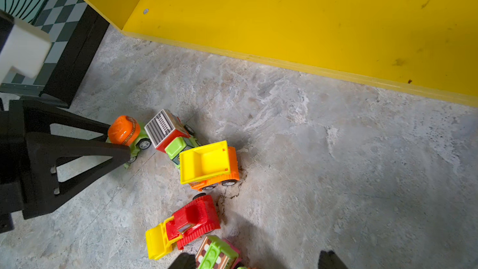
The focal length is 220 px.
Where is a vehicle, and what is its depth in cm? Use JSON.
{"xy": [193, 221], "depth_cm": 16.9}
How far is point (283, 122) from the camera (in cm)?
19.8
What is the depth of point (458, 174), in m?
0.144
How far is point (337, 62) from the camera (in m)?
0.188
